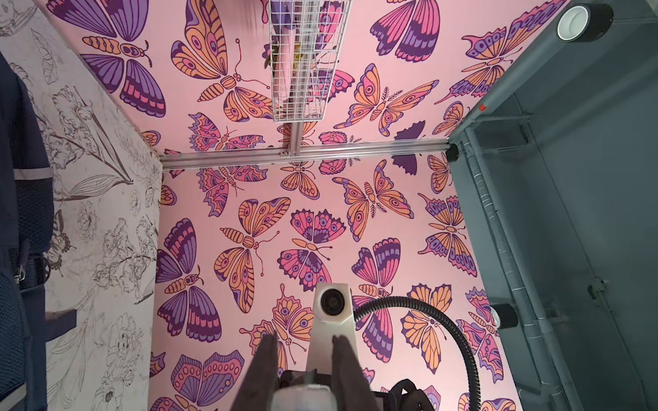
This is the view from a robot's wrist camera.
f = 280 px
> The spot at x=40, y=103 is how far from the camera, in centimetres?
34.3 centimetres
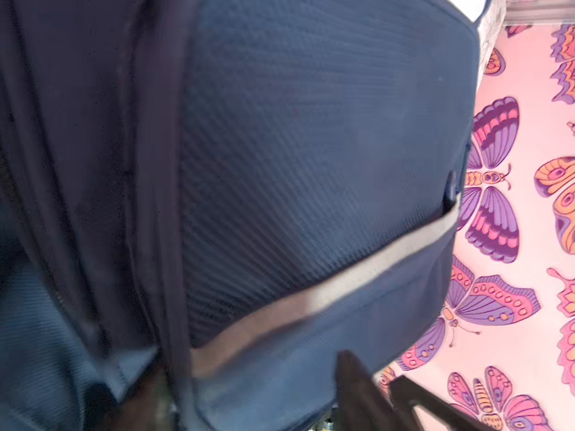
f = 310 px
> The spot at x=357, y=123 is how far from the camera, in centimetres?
10.0 centimetres
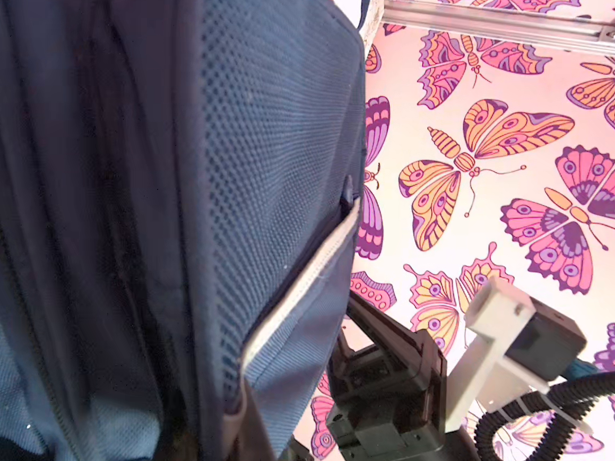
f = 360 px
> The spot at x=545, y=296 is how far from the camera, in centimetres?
75.4 centimetres
